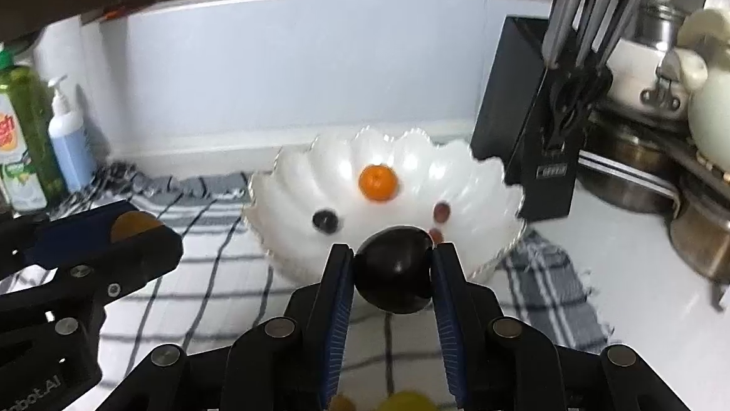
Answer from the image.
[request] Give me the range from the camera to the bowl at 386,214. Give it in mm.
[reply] Estimated at 448 millimeters.
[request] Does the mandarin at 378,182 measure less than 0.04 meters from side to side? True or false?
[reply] False
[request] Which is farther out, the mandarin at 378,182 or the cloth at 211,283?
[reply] The mandarin lies farther out.
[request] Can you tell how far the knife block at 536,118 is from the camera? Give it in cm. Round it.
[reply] Roughly 39 centimeters.
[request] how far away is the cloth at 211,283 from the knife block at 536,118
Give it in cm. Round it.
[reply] Estimated: 38 centimeters.
